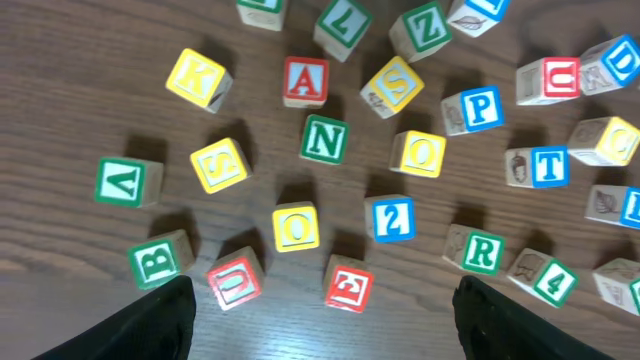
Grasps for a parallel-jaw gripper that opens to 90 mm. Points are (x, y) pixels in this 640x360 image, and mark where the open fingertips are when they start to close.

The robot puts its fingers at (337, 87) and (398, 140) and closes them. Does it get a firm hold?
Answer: No

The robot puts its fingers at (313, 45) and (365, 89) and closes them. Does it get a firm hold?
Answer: No

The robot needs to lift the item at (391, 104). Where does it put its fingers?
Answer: [[361, 66], [412, 115]]

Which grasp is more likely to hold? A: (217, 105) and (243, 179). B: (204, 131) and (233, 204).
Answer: B

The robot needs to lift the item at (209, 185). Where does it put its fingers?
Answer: [[192, 181], [258, 150]]

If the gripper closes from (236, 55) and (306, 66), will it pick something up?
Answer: No

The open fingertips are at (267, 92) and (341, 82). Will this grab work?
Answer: Yes

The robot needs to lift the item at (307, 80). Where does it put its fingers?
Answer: [[270, 84], [338, 90]]

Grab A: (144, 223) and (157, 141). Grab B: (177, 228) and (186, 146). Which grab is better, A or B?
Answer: A

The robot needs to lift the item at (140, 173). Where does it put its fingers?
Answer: [[97, 162], [178, 197]]

